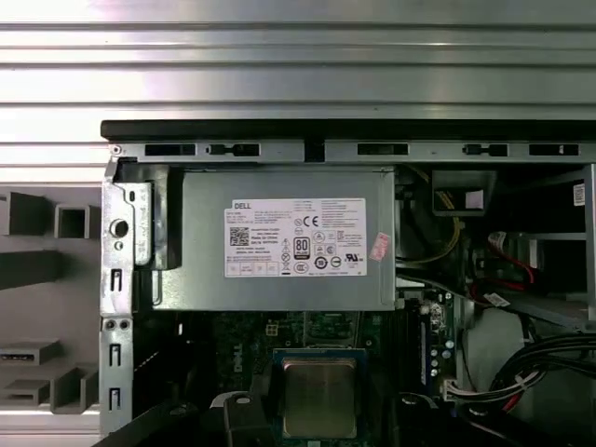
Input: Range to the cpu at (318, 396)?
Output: 14.5 centimetres.
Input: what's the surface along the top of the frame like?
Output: Ridged, silvery metal
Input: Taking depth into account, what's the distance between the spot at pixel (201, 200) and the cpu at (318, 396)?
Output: 11.7 centimetres.
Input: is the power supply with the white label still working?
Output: Can't tell from a photo whether the power supply works.
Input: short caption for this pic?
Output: Inside of an opened desktop computer
